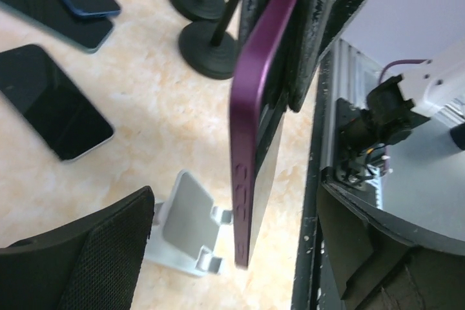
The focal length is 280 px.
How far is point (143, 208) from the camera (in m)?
0.127
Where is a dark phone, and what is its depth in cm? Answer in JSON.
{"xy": [41, 92], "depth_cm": 31.3}
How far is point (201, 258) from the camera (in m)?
0.270
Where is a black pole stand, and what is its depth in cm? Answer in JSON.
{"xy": [208, 46], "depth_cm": 45.1}
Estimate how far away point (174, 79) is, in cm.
41.7
